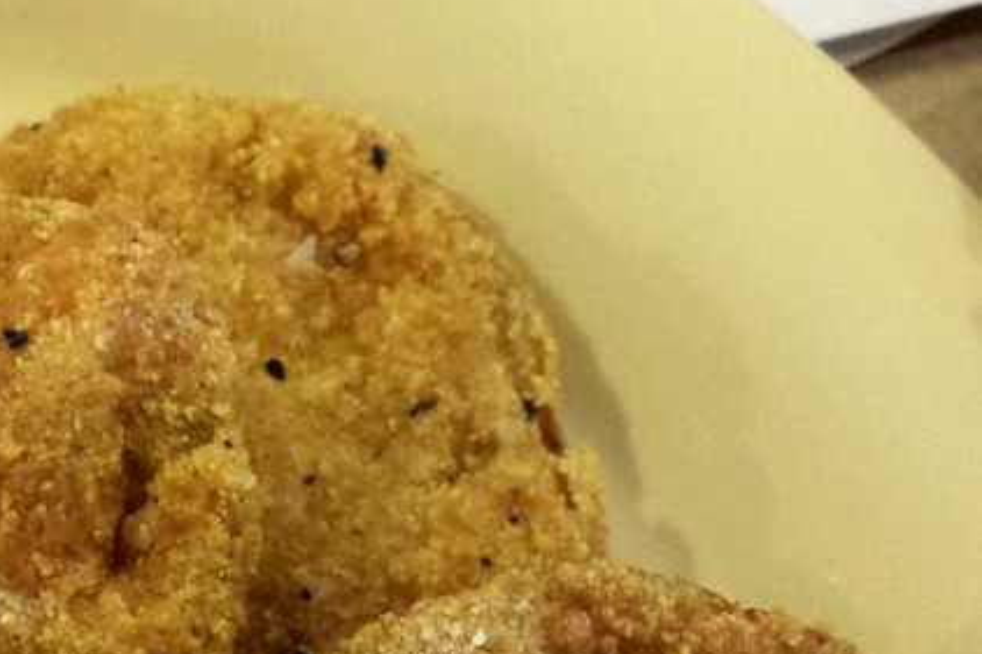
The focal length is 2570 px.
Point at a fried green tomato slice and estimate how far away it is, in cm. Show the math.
Pixel: (343, 354)
Endpoints: (171, 89), (480, 580)
Span in the image = √((480 - 171)² + (580 - 89)²) = 580 px
True span ≈ 5.6 cm
Depth = focal length × true span / span in the image = 2570 × 5.6 / 580 = 24.8 cm
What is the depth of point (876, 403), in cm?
25.4
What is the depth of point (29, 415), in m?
0.227
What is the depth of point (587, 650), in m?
0.208
